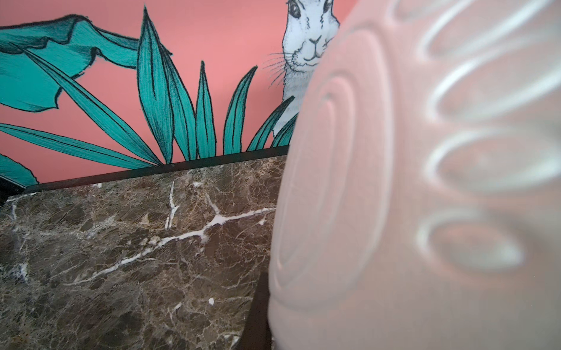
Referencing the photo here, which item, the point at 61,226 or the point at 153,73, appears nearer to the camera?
the point at 153,73

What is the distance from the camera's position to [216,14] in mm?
196

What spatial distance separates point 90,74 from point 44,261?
23.5 cm

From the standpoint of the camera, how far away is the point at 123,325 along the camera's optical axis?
20.9 centimetres

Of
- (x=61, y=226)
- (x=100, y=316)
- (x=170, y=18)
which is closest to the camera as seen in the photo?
(x=170, y=18)

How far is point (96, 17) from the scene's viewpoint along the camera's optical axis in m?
0.187

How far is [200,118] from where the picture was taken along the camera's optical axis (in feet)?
0.926

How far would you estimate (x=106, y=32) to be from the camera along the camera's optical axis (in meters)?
0.195

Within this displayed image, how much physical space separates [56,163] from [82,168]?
36 mm

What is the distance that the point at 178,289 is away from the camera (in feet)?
0.731

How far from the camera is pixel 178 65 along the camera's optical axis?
22.5cm

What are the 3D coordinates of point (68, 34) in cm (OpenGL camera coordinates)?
(-21.7, 13.5, -19.3)

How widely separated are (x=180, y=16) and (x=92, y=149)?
0.250 m

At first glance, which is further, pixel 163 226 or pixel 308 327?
pixel 163 226

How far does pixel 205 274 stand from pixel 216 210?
0.074 m

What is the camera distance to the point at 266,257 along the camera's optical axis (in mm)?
233

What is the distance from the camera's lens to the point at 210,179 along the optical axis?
0.972 feet

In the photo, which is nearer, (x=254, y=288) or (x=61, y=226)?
(x=254, y=288)

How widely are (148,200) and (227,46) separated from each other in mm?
228

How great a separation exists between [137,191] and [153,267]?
0.119 metres

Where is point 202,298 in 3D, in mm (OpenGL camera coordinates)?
(-85, -125, -217)

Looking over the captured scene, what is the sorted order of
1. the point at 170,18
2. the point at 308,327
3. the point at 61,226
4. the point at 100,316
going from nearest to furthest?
the point at 308,327 → the point at 170,18 → the point at 100,316 → the point at 61,226

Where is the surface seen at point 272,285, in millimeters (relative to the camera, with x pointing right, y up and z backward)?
(-3, -39, -76)
